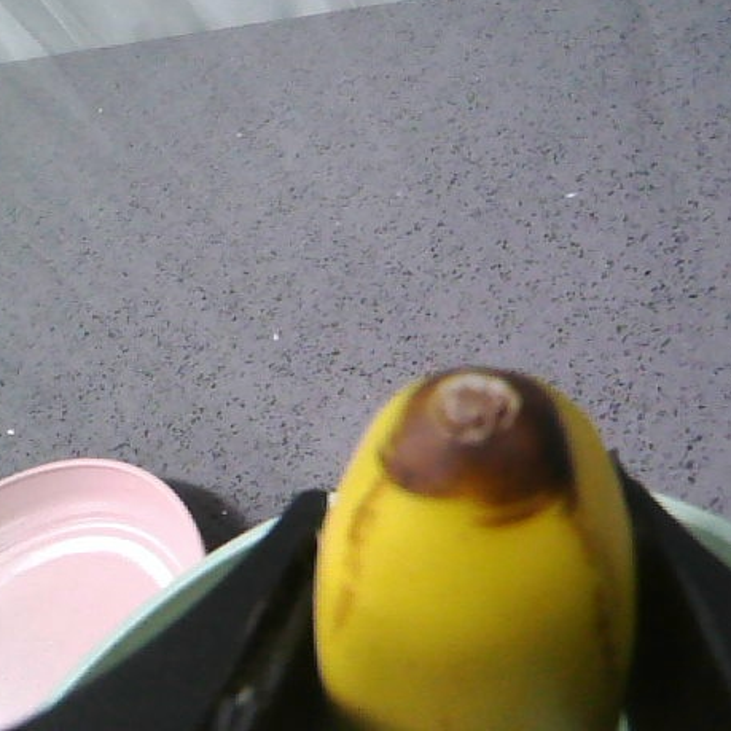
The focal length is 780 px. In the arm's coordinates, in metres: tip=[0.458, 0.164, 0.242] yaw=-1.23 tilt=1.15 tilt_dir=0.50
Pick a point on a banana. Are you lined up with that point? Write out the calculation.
Banana: at (476, 562)
Spot straight below the gripper: (475, 545)
Error right in the picture ≈ 0.014 m
Error up in the picture ≈ -0.024 m
Picture right, in the arm's axes = (cos(yaw), sin(yaw)) = (cos(-1.23), sin(-1.23)) = (0.334, -0.942)
Picture up, in the arm's axes = (-sin(yaw), cos(yaw)) = (0.942, 0.334)
Move = error right * picture right + error up * picture up = 0.014 * (0.334, -0.942) + (-0.024) * (0.942, 0.334) = (-0.018, -0.021) m
Goal = tip + move = (0.458, 0.164) + (-0.018, -0.021) = (0.440, 0.143) m
Distance to move = sqrt((-0.018)^2 + (-0.021)^2) = 0.028 m
Lined up (within 0.02 m)? 0.028 >= 0.02, so no
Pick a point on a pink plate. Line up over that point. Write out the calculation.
Pink plate: at (69, 543)
Spot straight below the gripper: (475, 545)
Error right in the picture ≈ -0.208 m
Error up in the picture ≈ 0.099 m
Picture right, in the arm's axes = (cos(yaw), sin(yaw)) = (cos(-1.23), sin(-1.23)) = (0.334, -0.942)
Picture up, in the arm's axes = (-sin(yaw), cos(yaw)) = (0.942, 0.334)
Move = error right * picture right + error up * picture up = -0.208 * (0.334, -0.942) + 0.099 * (0.942, 0.334) = (0.024, 0.229) m
Goal = tip + move = (0.458, 0.164) + (0.024, 0.229) = (0.482, 0.393) m
Distance to move = sqrt(0.024^2 + 0.229^2) = 0.230 m
Lined up before moving (within 0.02 m)? 0.230 >= 0.02, so no
